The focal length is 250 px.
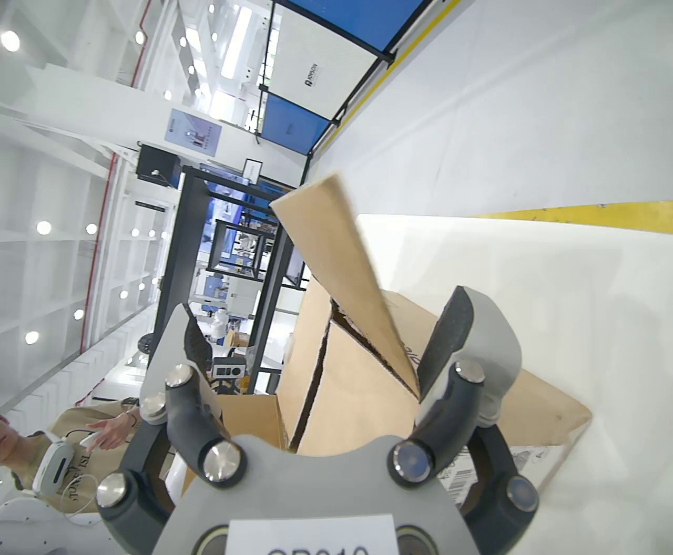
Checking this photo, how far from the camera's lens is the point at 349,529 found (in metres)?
0.054

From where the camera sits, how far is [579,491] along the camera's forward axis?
6.60 inches

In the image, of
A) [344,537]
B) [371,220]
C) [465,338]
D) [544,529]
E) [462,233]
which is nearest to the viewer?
[344,537]

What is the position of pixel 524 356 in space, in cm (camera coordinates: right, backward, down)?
(18.7, -23.2, 7.9)

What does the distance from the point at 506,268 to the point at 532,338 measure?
77 mm

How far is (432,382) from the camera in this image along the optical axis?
7.7 centimetres

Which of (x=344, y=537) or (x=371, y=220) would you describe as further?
(x=371, y=220)

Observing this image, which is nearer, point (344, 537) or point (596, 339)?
point (344, 537)

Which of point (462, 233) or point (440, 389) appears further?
point (462, 233)

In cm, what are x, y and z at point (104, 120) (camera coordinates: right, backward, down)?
(-245.5, -264.1, -169.3)

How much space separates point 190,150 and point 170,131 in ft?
0.936

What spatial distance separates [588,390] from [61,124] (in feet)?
14.061

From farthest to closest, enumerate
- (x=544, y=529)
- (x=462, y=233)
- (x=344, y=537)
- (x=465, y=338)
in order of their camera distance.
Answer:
(x=462, y=233) > (x=544, y=529) > (x=465, y=338) > (x=344, y=537)

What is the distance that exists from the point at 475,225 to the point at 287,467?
13.67 inches

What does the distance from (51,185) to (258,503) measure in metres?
5.792

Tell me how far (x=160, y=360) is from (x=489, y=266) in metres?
0.318

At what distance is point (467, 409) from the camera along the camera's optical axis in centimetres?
6.3

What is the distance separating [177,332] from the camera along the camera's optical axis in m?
0.093

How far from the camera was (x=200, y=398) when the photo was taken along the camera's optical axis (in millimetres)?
72

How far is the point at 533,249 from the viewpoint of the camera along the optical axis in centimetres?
24.5

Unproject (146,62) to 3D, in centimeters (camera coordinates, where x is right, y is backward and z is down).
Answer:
(-306.4, -402.3, -358.1)

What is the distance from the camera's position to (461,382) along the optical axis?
0.067 m

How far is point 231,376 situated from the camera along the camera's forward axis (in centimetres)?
49.5
